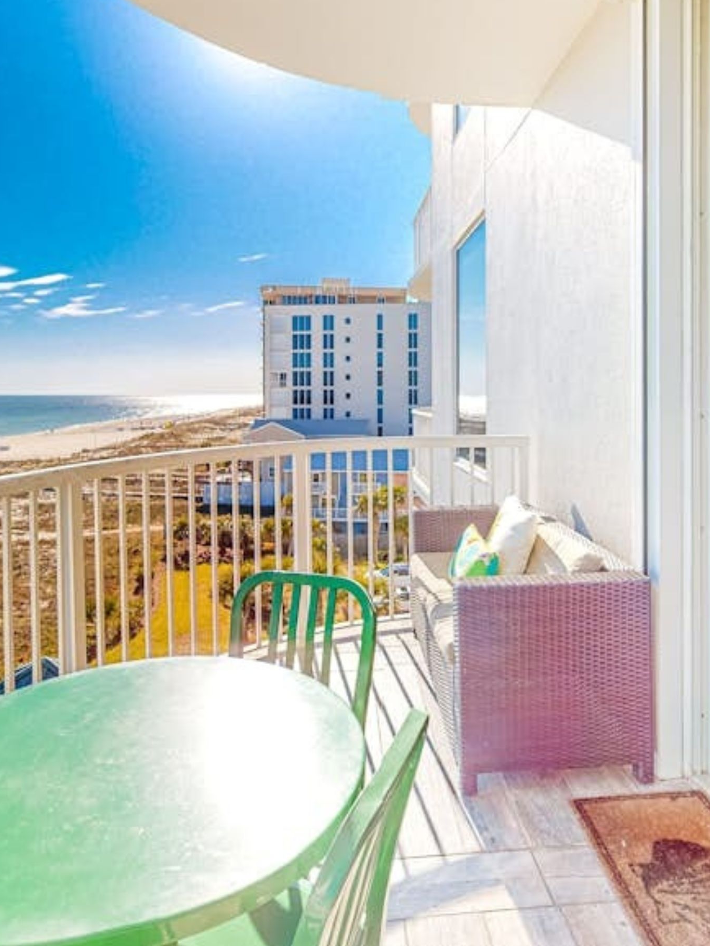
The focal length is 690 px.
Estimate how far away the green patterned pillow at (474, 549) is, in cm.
285.0
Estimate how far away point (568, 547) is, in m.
2.559
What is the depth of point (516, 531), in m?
2.838
